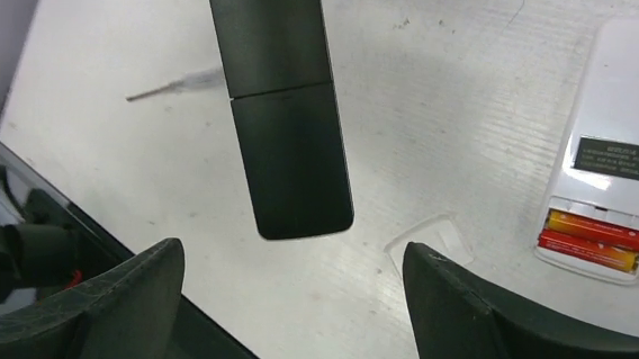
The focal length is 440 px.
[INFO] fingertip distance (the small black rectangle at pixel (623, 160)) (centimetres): 18
